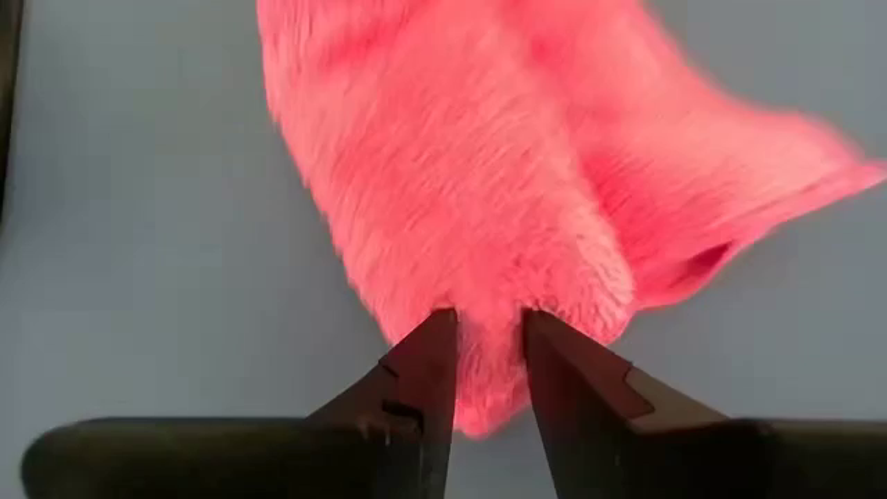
**Question:** TCP to the cloth at x=624, y=175, side/vertical/depth components?
**Answer:** 0.038 m right, 0.033 m up and 0.024 m forward from the fingertips.

